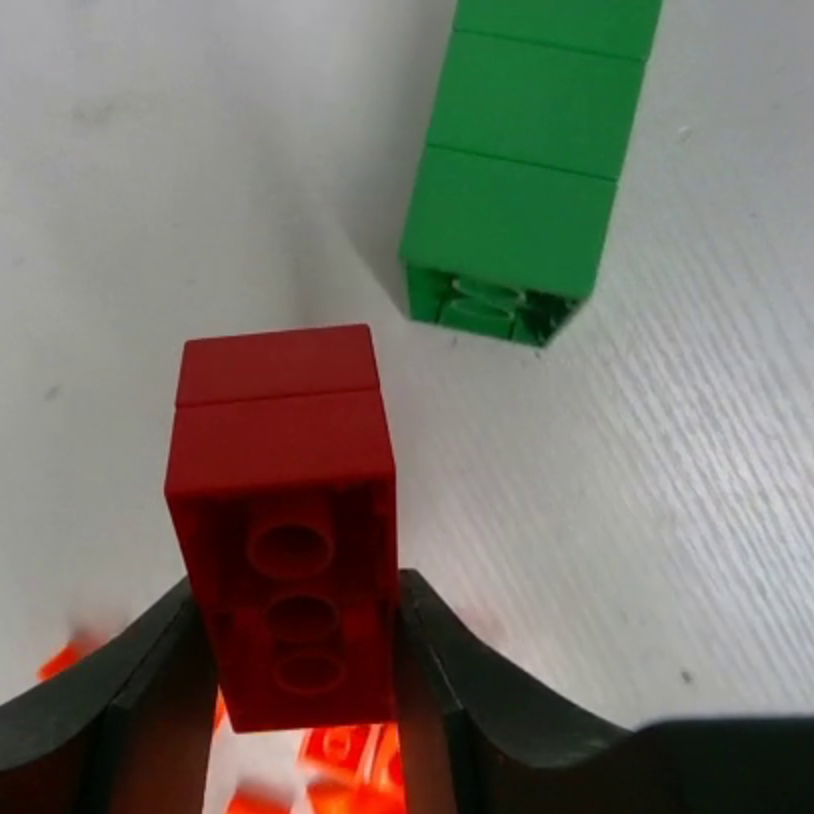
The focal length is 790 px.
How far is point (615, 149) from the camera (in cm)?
12.2
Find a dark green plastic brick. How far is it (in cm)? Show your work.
Position in the image: (619, 29)
Opposite edges: (469, 31), (655, 31)
Size in the image = 655 - 469 = 186 px
Real size ≈ 2.9 cm
Distance from the camera = focal length · real size / size in the image = 790 · 2.9 / 186 = 12.3 cm
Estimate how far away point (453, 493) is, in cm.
18.0
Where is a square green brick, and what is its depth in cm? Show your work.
Position in the image: (521, 101)
Opposite edges: (441, 86), (632, 122)
Size in the image = √((632 - 441)² + (122 - 86)²) = 194 px
Real size ≈ 3.0 cm
Distance from the camera = focal length · real size / size in the image = 790 · 3.0 / 194 = 12.2 cm
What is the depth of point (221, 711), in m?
0.20
